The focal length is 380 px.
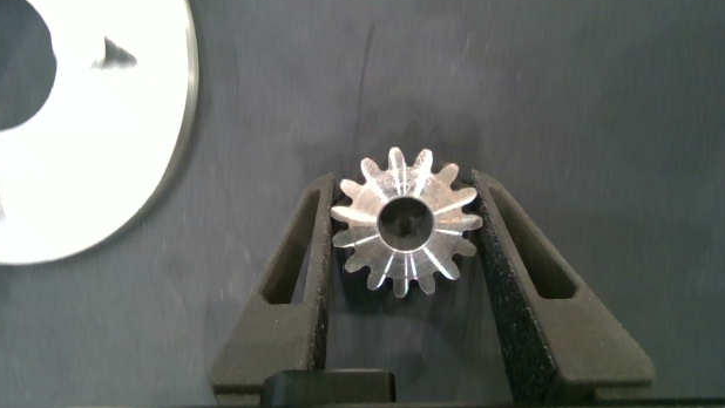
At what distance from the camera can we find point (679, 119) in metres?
0.12

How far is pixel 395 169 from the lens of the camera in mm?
108

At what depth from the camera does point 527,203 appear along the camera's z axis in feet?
0.41

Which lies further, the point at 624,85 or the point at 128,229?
the point at 128,229

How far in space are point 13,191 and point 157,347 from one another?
0.243ft

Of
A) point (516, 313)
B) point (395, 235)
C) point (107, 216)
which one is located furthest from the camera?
point (107, 216)

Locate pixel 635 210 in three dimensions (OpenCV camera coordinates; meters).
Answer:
(0.090, 0.002, 0.123)

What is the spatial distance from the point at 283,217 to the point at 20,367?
125 millimetres

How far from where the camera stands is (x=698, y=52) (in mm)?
115

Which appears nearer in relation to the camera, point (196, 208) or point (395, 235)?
point (395, 235)

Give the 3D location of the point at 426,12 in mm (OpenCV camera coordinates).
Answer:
(20, -61, 121)

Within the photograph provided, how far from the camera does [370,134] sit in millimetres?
127

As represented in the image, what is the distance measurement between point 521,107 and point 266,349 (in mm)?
104

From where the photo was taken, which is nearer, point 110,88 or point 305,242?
point 305,242

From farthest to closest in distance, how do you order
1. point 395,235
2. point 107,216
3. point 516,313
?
point 107,216 > point 395,235 > point 516,313

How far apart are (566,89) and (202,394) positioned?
170 mm

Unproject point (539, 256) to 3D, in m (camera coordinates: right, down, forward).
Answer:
(0.041, 0.012, 0.088)

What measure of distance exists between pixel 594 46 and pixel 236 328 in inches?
5.09

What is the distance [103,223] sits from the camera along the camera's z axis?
0.13m

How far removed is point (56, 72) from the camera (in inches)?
5.20

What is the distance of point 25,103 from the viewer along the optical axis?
0.442 ft

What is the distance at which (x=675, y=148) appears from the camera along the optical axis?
0.391ft

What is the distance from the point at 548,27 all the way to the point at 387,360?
4.90 inches
